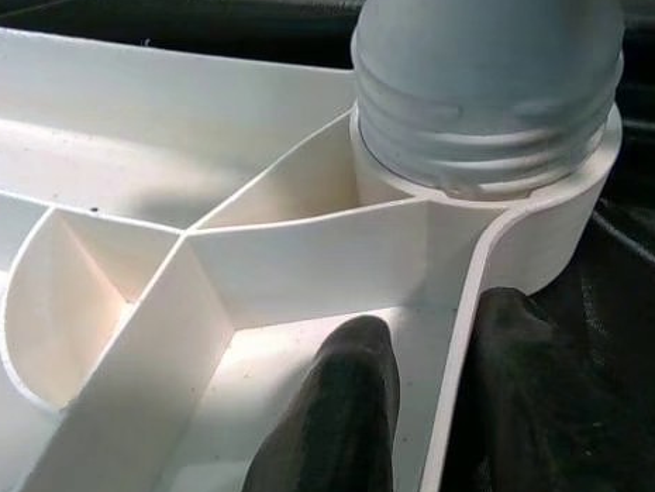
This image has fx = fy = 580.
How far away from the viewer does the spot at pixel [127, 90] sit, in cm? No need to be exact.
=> Around 18 cm.
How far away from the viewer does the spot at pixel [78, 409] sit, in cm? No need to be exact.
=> Around 10 cm.
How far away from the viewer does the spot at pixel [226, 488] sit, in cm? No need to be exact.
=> Around 11 cm.
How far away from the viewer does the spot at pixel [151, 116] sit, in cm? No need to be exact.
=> Around 19 cm.
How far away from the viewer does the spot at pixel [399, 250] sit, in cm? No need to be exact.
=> Around 11 cm.
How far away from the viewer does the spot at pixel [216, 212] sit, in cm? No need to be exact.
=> Around 12 cm.
